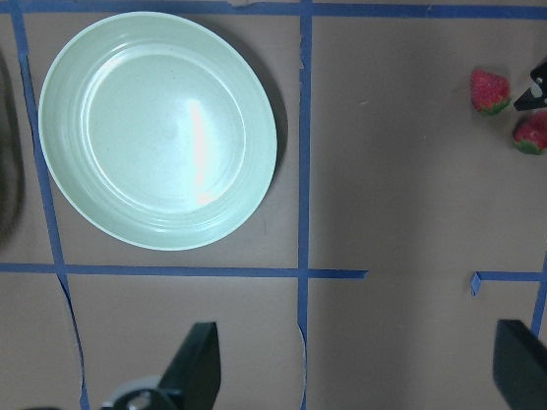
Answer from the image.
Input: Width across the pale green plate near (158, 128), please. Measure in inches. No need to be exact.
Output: The estimated width of the pale green plate near (158, 128) is 8 inches.
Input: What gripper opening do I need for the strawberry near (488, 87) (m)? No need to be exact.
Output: Edge to edge, the strawberry near (488, 87) spans 0.03 metres.
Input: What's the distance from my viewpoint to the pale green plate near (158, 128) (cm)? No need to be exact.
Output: The pale green plate near (158, 128) has a depth from the camera of 40 centimetres.
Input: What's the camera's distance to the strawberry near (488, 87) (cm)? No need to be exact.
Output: The estimated depth of the strawberry near (488, 87) from the camera is 37 centimetres.
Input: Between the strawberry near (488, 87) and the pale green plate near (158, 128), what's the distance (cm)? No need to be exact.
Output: The strawberry near (488, 87) and the pale green plate near (158, 128) are 28 centimetres apart.
